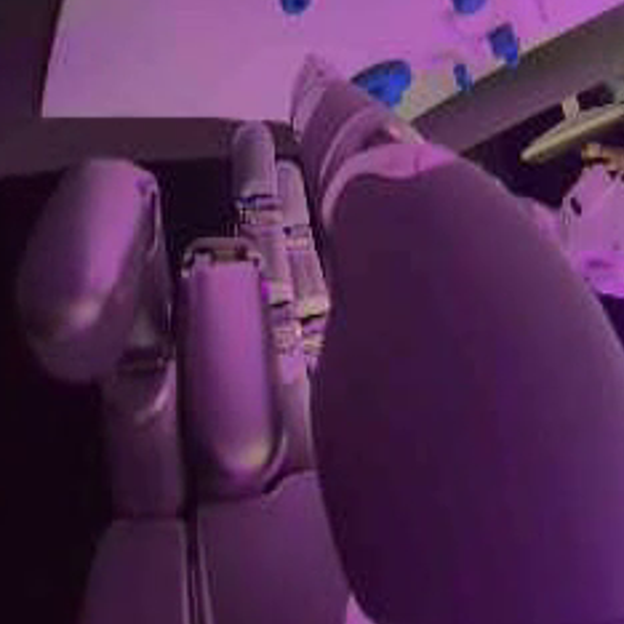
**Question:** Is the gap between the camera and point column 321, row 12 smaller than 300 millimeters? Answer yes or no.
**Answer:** Yes.

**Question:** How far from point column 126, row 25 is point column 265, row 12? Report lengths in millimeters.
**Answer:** About 71 millimeters.

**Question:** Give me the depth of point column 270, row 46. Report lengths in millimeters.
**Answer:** About 194 millimeters.

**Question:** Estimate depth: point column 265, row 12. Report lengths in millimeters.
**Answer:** About 161 millimeters.

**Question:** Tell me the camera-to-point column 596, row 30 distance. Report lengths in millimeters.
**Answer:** About 270 millimeters.

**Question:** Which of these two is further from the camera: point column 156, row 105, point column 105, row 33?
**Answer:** Point column 156, row 105.

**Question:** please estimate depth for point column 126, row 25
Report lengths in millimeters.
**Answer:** About 135 millimeters.

